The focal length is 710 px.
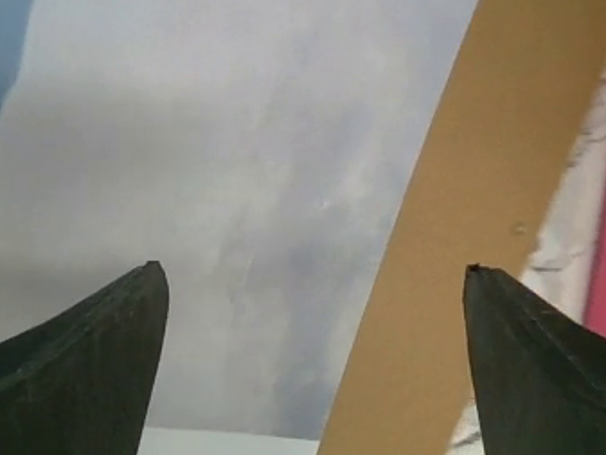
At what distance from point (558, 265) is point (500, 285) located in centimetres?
18.2

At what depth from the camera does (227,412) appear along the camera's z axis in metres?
0.23

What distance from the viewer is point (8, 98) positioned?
0.584ft

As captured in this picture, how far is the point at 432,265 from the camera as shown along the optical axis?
255 mm

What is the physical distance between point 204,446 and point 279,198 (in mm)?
81

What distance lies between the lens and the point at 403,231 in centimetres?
24.6

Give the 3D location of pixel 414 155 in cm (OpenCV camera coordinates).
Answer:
(3.9, -2.5, 24.2)

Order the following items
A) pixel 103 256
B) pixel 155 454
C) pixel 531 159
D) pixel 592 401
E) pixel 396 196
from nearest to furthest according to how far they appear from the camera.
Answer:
pixel 592 401
pixel 103 256
pixel 155 454
pixel 396 196
pixel 531 159

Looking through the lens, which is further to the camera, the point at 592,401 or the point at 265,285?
the point at 265,285

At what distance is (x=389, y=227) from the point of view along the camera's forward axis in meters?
0.24

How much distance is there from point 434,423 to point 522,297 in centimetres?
16.5

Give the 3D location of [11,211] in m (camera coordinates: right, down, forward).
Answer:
(-0.074, -0.004, 0.183)

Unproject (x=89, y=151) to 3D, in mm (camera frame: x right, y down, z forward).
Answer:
(-56, -20, 189)

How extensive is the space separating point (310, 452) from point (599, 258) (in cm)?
15.7

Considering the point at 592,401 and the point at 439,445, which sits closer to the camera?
the point at 592,401

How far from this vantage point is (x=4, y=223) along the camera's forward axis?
18.3 centimetres

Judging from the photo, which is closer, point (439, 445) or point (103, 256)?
point (103, 256)

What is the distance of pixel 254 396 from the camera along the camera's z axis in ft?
0.75

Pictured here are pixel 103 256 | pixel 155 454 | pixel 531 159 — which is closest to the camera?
pixel 103 256

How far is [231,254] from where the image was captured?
214 mm

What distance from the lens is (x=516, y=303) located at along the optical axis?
11.6 cm

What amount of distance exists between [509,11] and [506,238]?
86 mm

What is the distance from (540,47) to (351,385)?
145 millimetres
